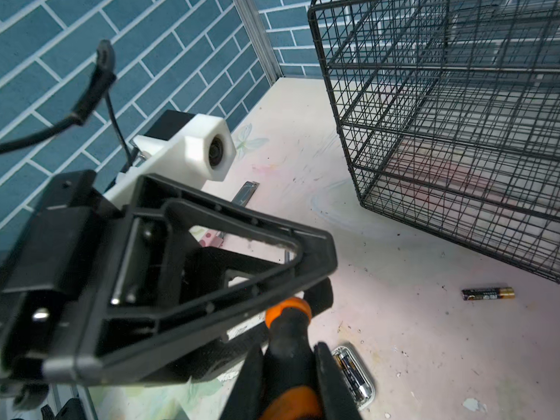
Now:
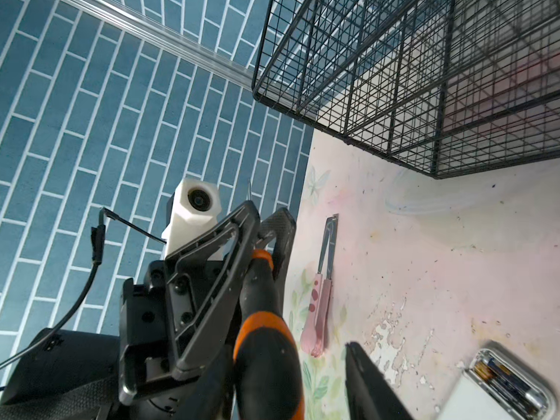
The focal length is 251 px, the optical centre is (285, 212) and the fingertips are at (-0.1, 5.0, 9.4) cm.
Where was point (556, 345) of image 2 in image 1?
[390, 358]
